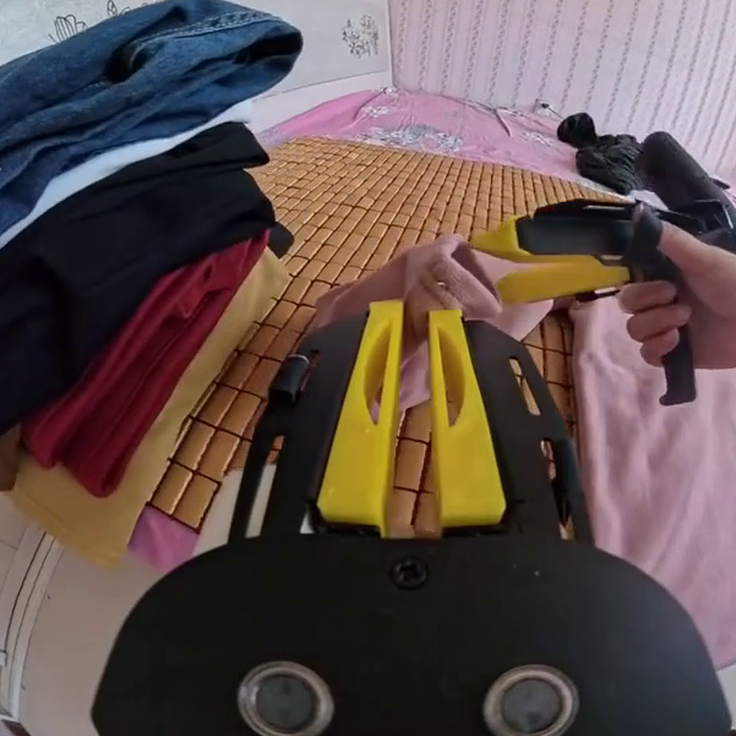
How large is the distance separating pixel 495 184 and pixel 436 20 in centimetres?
151.5

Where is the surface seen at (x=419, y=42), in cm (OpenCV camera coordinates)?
(21.6, -176.7, 132.3)

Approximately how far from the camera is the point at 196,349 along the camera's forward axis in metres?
0.279

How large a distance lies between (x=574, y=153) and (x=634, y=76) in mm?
1020

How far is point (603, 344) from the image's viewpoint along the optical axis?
0.341 m

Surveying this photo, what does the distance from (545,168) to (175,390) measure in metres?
1.013

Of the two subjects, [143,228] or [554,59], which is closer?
[143,228]

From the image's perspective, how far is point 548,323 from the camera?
373mm

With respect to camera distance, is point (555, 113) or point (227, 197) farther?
point (555, 113)

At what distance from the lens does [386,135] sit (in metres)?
0.892

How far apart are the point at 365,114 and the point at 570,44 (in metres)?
1.279

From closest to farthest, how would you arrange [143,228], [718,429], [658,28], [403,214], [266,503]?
[266,503]
[143,228]
[718,429]
[403,214]
[658,28]

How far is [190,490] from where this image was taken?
27.1 centimetres

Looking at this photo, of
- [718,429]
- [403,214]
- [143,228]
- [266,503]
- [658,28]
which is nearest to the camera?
[266,503]

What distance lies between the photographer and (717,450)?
24.6 cm

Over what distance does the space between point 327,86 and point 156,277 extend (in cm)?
128.6

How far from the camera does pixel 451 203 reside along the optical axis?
58.1cm

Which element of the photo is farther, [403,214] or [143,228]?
[403,214]

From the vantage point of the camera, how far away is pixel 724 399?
277 mm

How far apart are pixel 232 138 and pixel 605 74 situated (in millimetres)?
2101

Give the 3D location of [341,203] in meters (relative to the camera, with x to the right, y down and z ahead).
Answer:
(-0.055, -0.289, 0.573)

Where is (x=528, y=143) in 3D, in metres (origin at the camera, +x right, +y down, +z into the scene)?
(0.552, -0.776, 0.947)

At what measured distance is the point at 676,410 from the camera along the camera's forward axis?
0.924 feet
